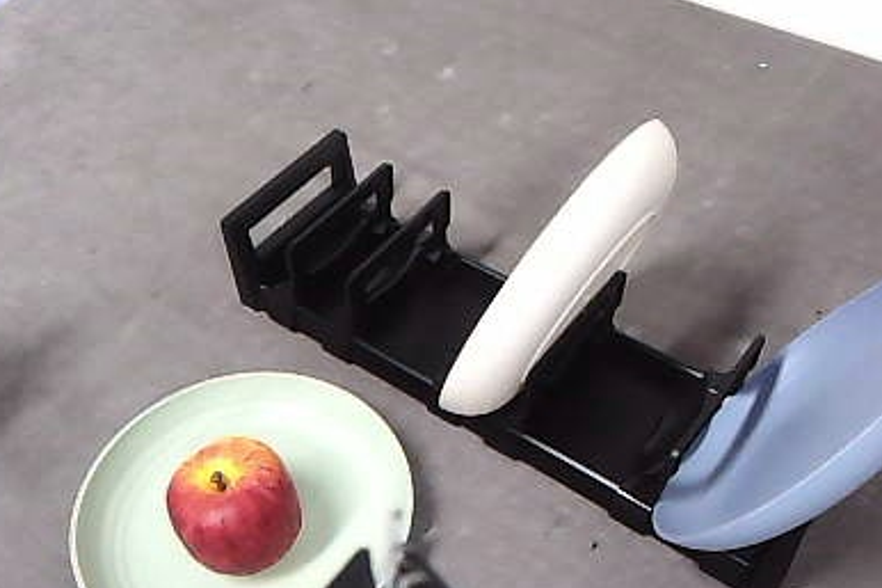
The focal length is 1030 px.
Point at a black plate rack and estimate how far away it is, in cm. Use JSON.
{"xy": [606, 415], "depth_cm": 64.0}
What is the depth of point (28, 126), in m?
0.86
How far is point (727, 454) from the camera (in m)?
0.60
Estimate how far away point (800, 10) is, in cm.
86.7
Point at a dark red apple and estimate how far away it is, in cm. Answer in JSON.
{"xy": [229, 495], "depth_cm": 54.7}
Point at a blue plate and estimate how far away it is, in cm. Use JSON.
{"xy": [851, 392], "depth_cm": 54.5}
